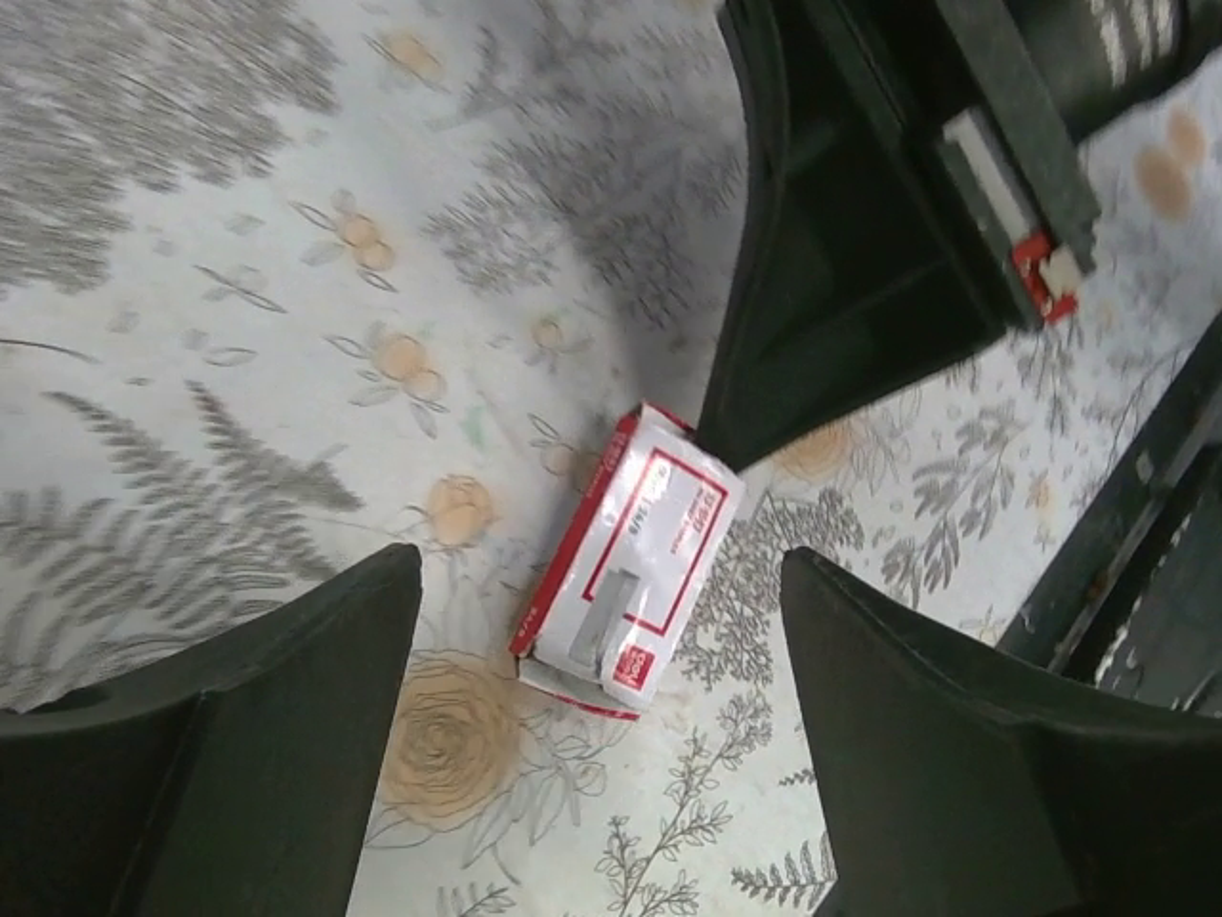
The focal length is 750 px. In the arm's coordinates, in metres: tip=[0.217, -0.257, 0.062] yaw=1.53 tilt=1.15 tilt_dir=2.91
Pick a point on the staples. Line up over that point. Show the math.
Staples: at (631, 556)
Where the gripper would land: (536, 578)
Gap right in the picture: about 0.023 m
Gap up in the picture: about 0.005 m
Picture right, in the arm's axes = (cos(yaw), sin(yaw)) = (cos(1.53), sin(1.53)) = (0.041, 0.999)
Picture up, in the arm's axes = (-sin(yaw), cos(yaw)) = (-0.999, 0.041)
Move = gap right * picture right + gap up * picture up = 0.023 * (0.041, 0.999) + 0.005 * (-0.999, 0.041) = (-0.004, 0.023) m
New position = tip + move = (0.217, -0.257) + (-0.004, 0.023) = (0.213, -0.234) m
Distance to move = sqrt((-0.004)^2 + 0.023^2) = 0.023 m
Lined up before moving (within 0.02 m)? 0.023 >= 0.02, so no
